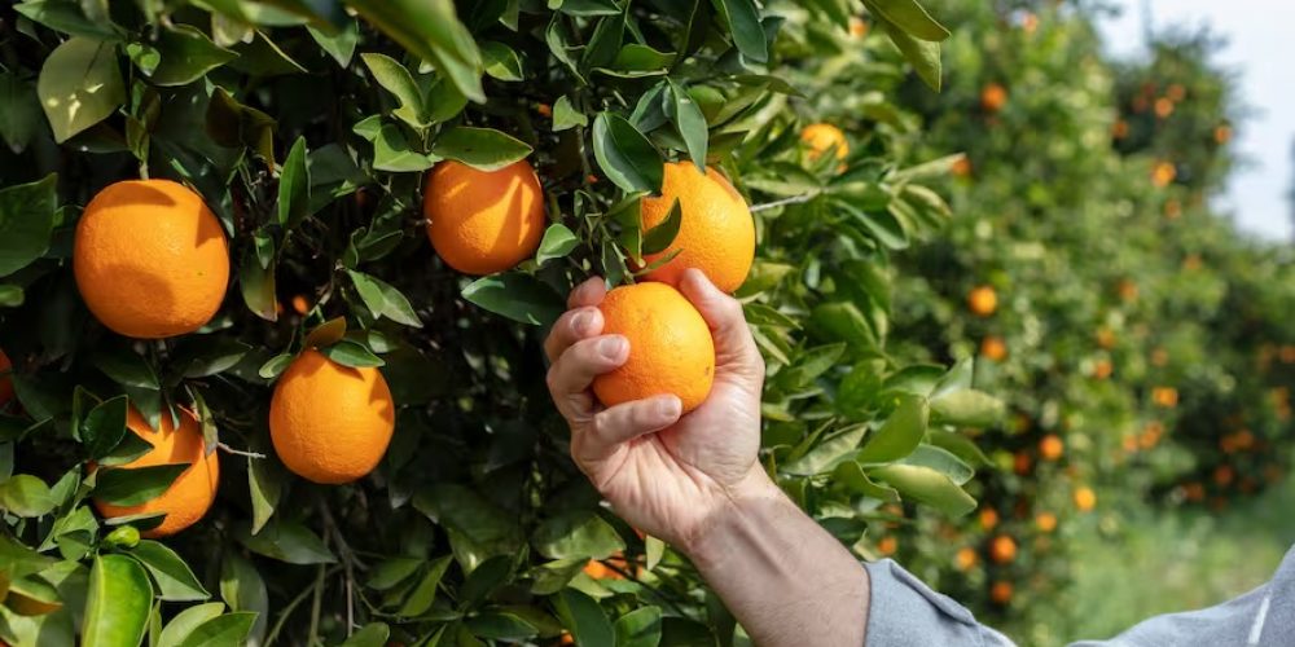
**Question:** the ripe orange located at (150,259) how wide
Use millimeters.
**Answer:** 84

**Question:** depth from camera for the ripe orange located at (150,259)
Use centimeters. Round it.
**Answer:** 89

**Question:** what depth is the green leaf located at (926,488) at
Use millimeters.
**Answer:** 1100

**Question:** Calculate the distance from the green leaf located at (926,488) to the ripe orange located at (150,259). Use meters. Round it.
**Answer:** 0.49

